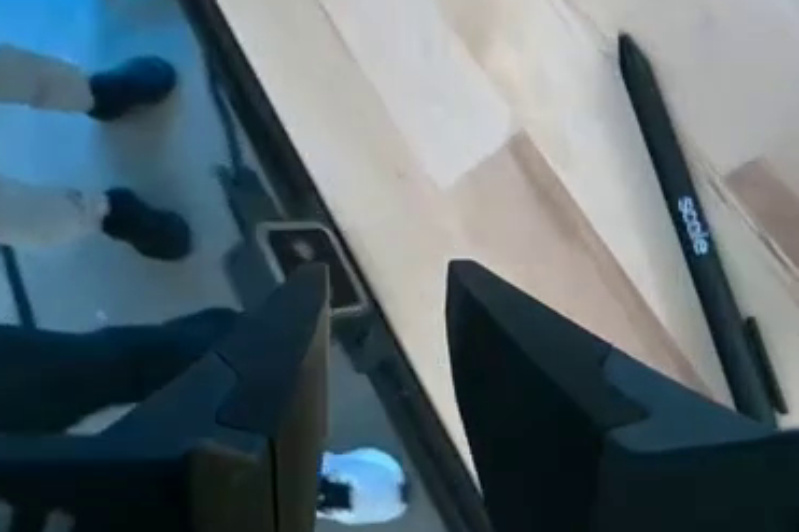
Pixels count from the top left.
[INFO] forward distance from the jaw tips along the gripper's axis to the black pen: 8 cm
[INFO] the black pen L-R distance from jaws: Right: 12 cm
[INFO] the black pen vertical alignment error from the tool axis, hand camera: Down: 8 cm
